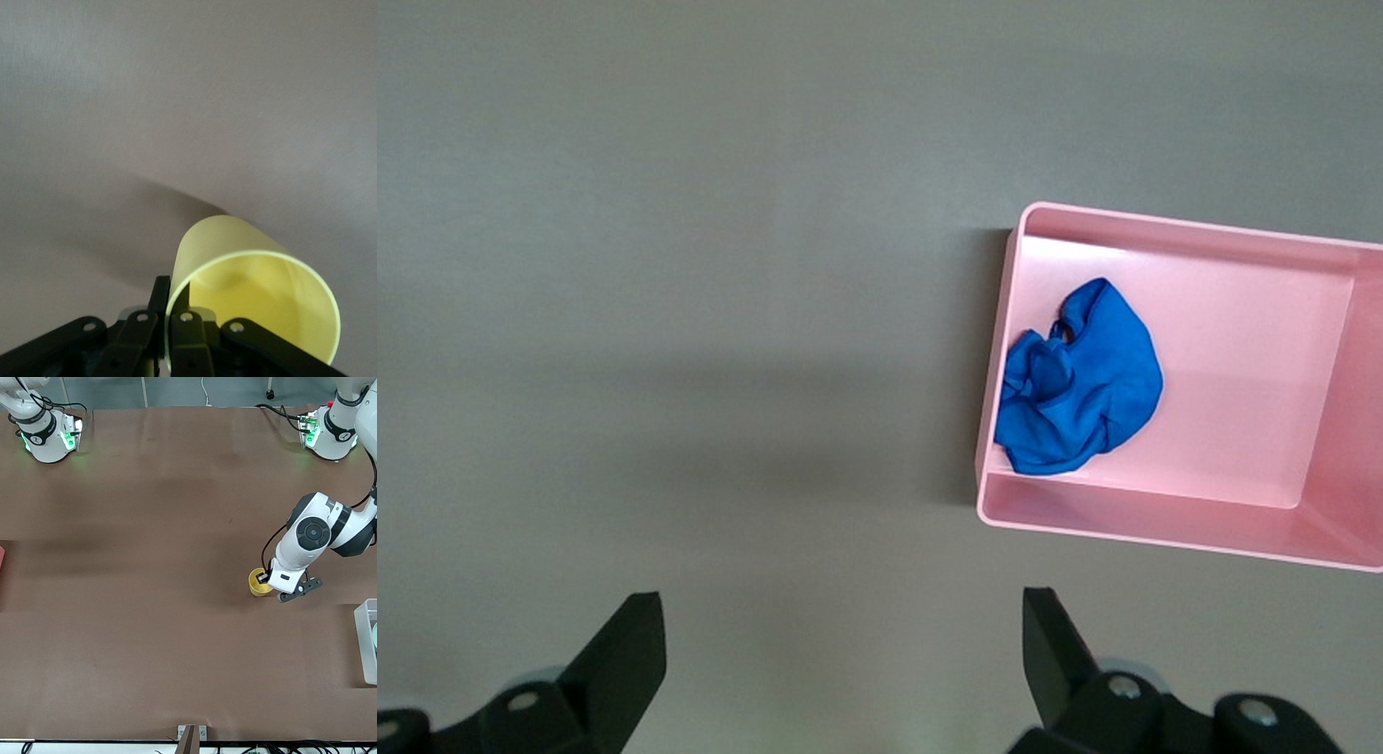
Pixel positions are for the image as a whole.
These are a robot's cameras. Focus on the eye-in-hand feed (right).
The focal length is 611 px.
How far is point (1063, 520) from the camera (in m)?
0.48
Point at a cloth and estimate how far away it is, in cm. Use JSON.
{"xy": [1080, 380], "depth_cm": 52.0}
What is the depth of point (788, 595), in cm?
59.3
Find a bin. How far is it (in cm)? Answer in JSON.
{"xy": [1259, 393], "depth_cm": 54.3}
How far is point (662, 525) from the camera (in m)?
0.58
